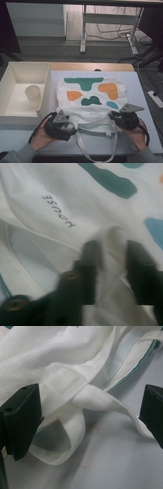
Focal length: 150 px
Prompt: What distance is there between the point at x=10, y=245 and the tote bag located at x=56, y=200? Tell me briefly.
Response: It comes to 8.1 cm.

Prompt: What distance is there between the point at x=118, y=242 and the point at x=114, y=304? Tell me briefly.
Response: It comes to 4.3 cm.

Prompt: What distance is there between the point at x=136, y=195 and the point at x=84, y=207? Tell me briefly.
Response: It comes to 9.2 cm.

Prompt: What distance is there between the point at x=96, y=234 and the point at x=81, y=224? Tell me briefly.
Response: It comes to 1.7 cm.

